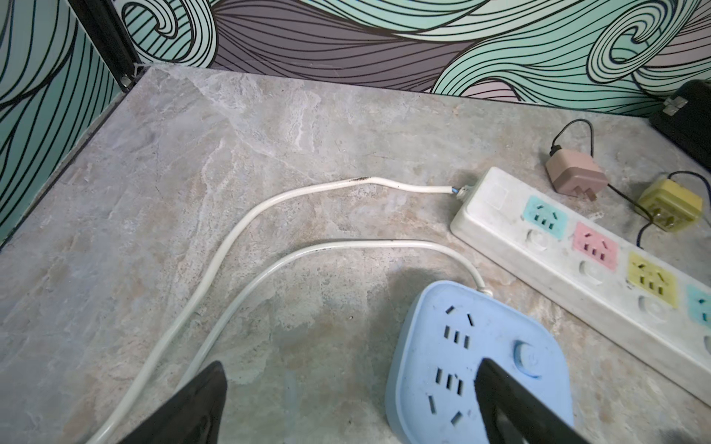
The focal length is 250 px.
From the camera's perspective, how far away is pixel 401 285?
19.6cm

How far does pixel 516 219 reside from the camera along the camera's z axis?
0.21 metres

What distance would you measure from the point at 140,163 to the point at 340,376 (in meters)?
0.27

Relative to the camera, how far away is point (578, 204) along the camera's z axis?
27.7 cm

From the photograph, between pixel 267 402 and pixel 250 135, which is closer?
pixel 267 402

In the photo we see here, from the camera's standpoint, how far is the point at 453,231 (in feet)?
0.75

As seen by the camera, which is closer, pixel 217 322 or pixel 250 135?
pixel 217 322

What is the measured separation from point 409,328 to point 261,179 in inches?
7.43

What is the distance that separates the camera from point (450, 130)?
0.32m

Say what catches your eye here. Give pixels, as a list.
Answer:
- blue socket block (476, 365)

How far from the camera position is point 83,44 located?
0.29 metres

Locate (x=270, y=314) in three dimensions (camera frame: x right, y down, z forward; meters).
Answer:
(-0.056, 0.057, 0.173)

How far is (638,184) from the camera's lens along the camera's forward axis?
1.002 feet

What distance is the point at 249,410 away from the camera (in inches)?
5.64

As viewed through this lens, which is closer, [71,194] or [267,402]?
[267,402]

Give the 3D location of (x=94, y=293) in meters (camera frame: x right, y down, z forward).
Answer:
(-0.185, 0.045, 0.179)

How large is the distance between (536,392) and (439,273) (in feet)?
0.29

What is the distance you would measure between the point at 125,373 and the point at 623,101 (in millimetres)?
723
